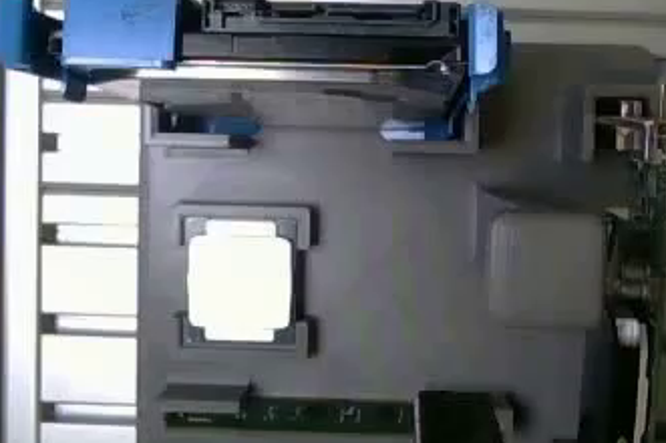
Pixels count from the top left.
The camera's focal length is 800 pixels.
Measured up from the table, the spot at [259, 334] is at 2.1 cm.
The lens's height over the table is 34.3 cm.
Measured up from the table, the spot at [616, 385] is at 7.9 cm.
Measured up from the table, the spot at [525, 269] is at 14.6 cm.
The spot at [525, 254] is 14.6 cm above the table.
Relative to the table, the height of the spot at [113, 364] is 0.0 cm.
